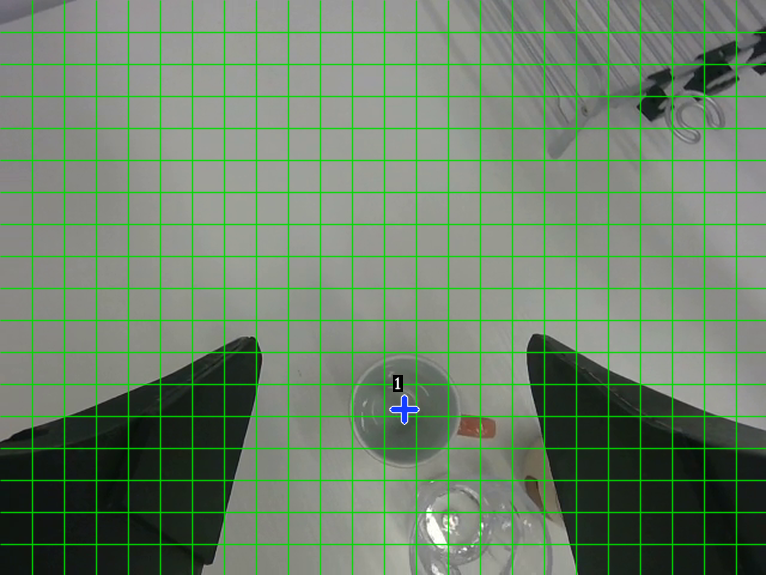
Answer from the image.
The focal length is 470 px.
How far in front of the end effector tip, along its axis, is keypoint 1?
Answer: approx. 8.1cm
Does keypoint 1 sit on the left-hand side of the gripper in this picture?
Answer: nope
